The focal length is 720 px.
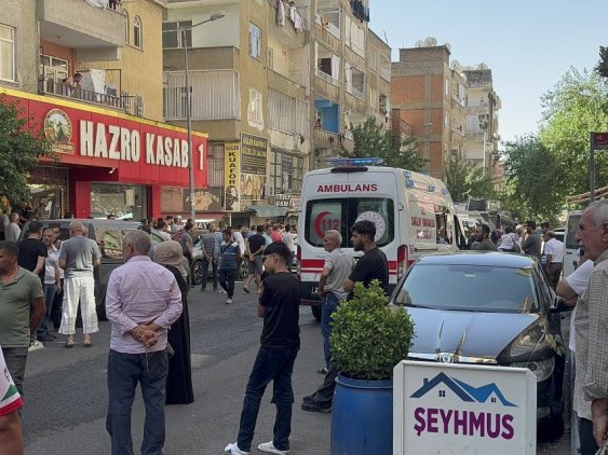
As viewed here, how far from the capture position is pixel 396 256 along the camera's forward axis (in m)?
12.1

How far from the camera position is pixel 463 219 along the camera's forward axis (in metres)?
30.3

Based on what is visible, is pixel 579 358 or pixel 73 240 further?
pixel 73 240

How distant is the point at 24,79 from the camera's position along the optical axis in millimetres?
19813

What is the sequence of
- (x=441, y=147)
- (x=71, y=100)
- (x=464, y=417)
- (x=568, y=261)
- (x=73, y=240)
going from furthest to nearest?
(x=441, y=147), (x=71, y=100), (x=568, y=261), (x=73, y=240), (x=464, y=417)

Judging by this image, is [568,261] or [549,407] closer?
[549,407]

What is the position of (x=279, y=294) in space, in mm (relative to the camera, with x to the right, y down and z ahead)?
(-206, 561, 6019)

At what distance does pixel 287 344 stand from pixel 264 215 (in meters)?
27.9

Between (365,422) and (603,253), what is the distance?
2.02 m

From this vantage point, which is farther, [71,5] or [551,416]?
[71,5]

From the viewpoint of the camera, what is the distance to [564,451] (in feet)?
20.5

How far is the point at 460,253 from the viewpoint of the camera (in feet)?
27.7

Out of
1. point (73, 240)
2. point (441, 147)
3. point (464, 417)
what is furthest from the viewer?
point (441, 147)

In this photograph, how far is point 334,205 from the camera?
41.1 ft

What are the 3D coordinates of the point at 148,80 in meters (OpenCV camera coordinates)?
(-5.88, -5.57, 27.46)

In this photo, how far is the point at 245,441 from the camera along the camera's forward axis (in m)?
5.82

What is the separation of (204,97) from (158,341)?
28.1 m

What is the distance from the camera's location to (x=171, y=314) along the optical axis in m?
5.66

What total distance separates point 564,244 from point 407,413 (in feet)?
37.9

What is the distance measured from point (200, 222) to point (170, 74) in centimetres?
795

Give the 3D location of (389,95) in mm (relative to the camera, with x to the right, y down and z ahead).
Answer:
(6729, -10431, 57004)

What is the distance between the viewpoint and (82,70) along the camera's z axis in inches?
933

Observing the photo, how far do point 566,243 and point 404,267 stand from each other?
469 centimetres
